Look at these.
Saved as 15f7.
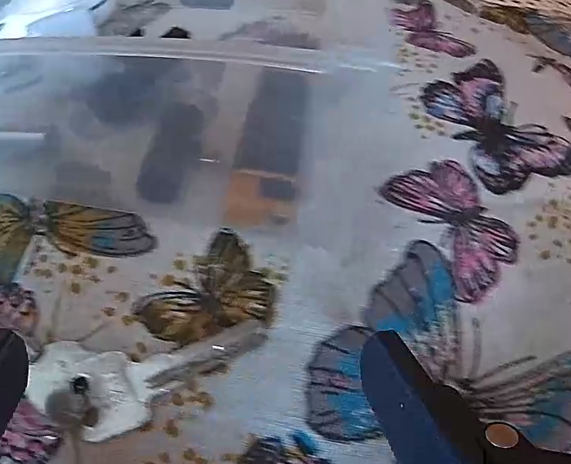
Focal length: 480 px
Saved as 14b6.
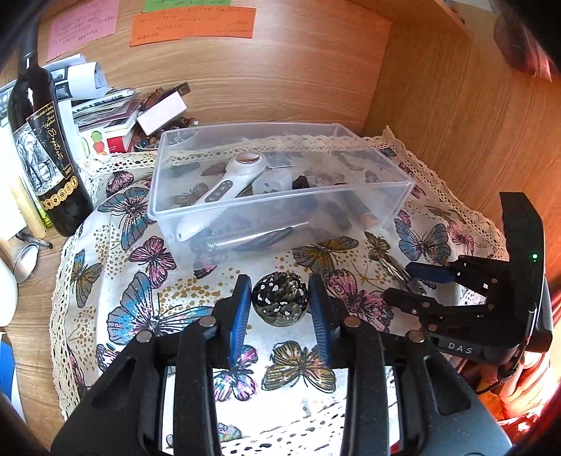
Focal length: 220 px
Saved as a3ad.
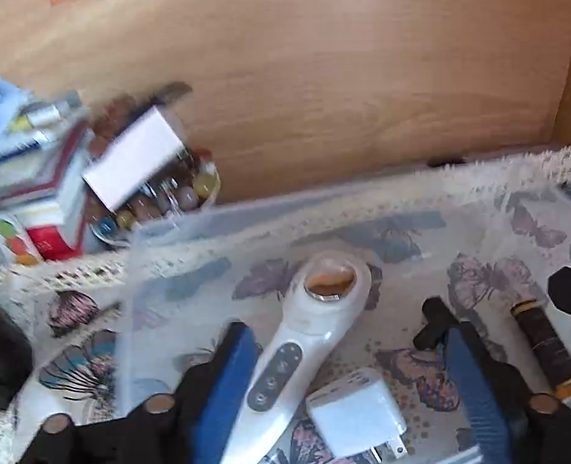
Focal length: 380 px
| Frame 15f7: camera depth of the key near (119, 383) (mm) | 125 |
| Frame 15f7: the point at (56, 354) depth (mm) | 128 |
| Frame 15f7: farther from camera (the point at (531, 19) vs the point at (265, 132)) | point at (531, 19) |
